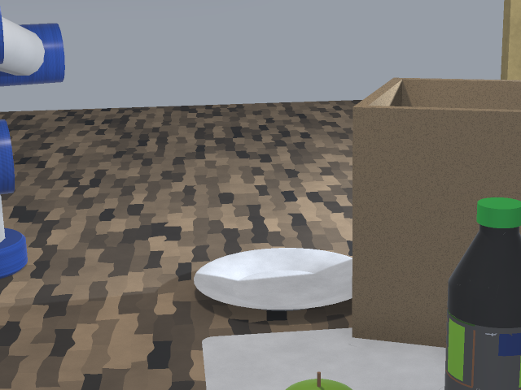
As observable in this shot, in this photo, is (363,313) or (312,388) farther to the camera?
(363,313)

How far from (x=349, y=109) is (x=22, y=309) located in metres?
1.30

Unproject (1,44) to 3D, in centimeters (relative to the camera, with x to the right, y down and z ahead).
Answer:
(-27.8, -16.2, 97.2)

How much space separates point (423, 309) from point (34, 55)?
0.67 m

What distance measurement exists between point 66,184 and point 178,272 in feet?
1.60

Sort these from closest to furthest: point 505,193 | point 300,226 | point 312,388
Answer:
point 312,388 < point 505,193 < point 300,226

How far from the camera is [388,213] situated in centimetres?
81.5

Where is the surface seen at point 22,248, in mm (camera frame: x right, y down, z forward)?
(-279, 62, 1062)

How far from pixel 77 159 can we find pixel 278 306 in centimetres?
84.5

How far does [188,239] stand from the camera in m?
1.17

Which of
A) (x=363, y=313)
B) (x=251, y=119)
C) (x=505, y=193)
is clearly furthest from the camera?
(x=251, y=119)

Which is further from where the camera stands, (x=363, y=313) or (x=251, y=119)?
(x=251, y=119)

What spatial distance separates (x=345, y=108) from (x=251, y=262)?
1.15m

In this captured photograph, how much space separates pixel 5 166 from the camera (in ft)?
3.35

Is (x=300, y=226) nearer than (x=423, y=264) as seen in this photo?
No

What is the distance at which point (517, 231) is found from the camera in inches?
23.60

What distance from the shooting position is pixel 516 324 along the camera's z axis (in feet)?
1.94

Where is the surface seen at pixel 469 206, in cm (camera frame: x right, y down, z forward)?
(18.2, 1.0, 79.1)

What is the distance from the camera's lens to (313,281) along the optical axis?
1.00m

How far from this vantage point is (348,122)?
77.06 inches

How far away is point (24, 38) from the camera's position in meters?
1.17

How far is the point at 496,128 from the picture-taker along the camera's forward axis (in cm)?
76.6

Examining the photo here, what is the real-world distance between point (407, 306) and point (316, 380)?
0.760 feet
